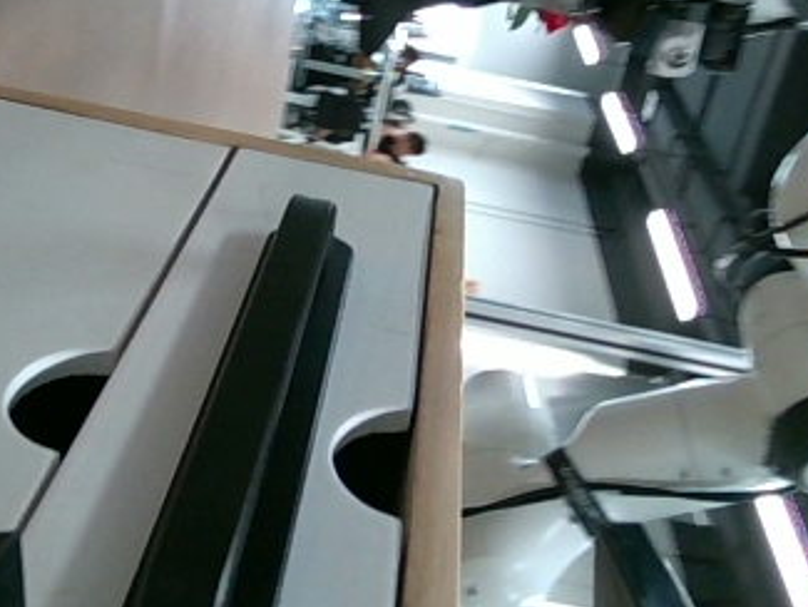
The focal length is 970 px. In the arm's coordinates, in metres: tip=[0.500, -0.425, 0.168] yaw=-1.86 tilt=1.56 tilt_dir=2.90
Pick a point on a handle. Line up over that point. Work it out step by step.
Handle: pixel (247, 493)
Going straight down, the gripper lands: left of the image
Error right in the image ≈ -0.002 m
Error up in the image ≈ -0.021 m
Image right, in the arm's axes = (cos(yaw), sin(yaw)) = (cos(-1.86), sin(-1.86)) = (-0.285, -0.958)
Image up, in the arm's axes = (-sin(yaw), cos(yaw)) = (0.958, -0.285)
Move = error right × image right + error up × image up = -0.002 × (-0.285, -0.958) + (-0.021) × (0.958, -0.285) = (-0.020, 0.008) m
New position = tip + move = (0.500, -0.425) + (-0.020, 0.008) = (0.480, -0.417) m
Distance to move = √((-0.020)² + 0.008²) = 0.022 m
Lined up before the move (within 0.02 m)? 0.022 ≥ 0.02, so no
